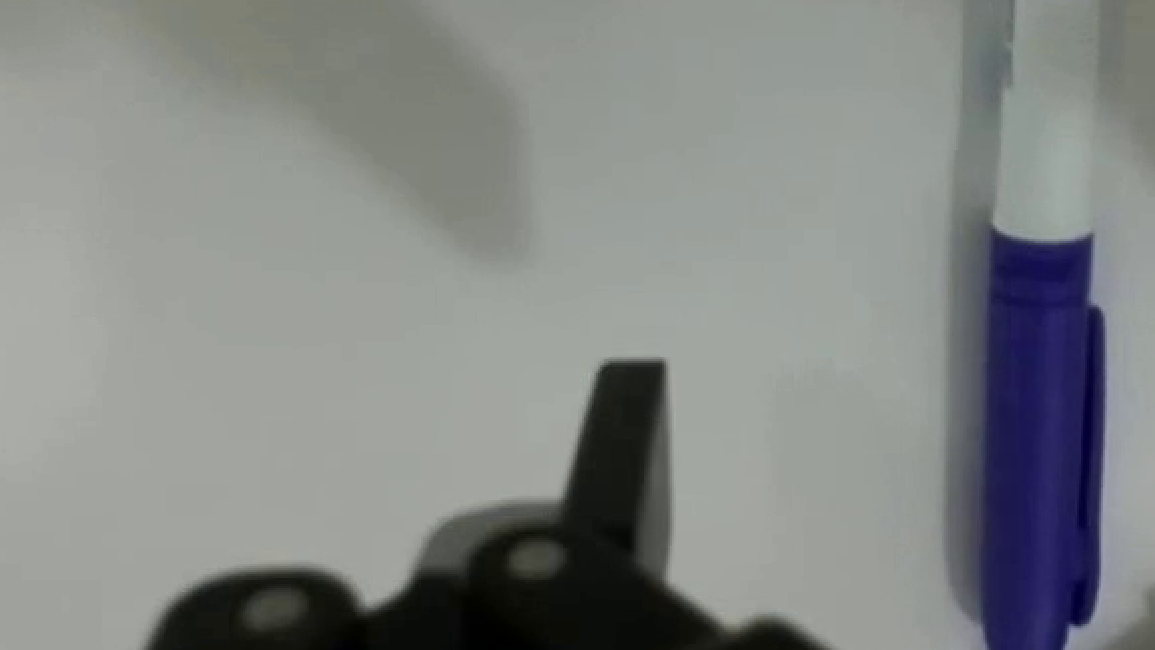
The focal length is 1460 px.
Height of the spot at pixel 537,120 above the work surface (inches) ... 0.0
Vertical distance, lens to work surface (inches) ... 6.8
